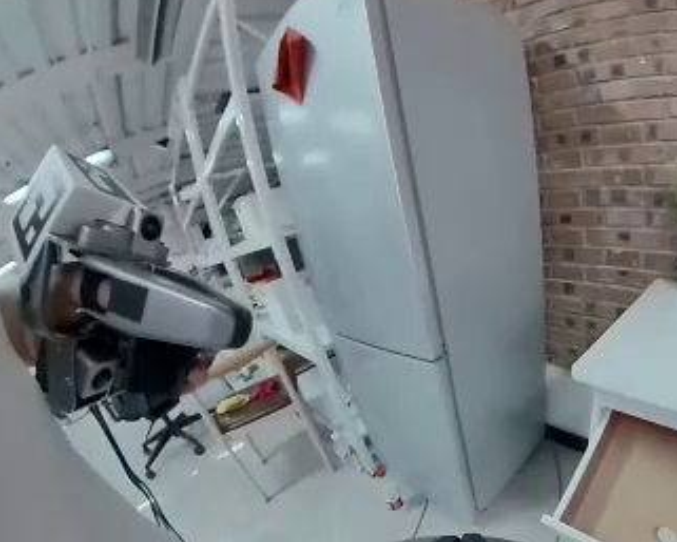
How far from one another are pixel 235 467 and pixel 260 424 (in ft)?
2.006

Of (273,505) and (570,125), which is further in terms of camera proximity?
(273,505)

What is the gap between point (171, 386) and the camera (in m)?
0.217

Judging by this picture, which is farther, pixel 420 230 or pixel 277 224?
pixel 277 224

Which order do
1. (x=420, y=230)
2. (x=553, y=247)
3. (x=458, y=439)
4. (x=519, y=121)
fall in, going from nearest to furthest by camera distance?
(x=420, y=230)
(x=458, y=439)
(x=519, y=121)
(x=553, y=247)

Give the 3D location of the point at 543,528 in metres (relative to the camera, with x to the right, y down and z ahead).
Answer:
(0.620, 0.821, 0.650)

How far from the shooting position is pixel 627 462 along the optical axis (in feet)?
1.120

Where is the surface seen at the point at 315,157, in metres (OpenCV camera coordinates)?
(-0.061, -0.267, 0.804)

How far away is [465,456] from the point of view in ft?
2.372

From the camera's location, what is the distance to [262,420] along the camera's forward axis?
120.3 centimetres

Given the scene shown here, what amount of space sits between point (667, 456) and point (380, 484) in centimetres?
107.6

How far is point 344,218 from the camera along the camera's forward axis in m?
0.775

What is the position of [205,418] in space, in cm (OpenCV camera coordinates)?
(-53.7, 51.8, 117.0)

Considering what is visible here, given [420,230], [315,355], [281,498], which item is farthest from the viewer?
[281,498]

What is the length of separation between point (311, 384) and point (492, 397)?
1.241 m

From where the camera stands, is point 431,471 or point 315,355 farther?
point 315,355

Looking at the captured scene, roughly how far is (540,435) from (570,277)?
2.231ft

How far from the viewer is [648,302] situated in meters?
0.492

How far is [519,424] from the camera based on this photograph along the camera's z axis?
870 mm

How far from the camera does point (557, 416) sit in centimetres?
93.8

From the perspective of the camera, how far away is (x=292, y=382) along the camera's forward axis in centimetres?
122.3

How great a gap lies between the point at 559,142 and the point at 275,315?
4.055 ft

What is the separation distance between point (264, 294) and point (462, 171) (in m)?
0.989
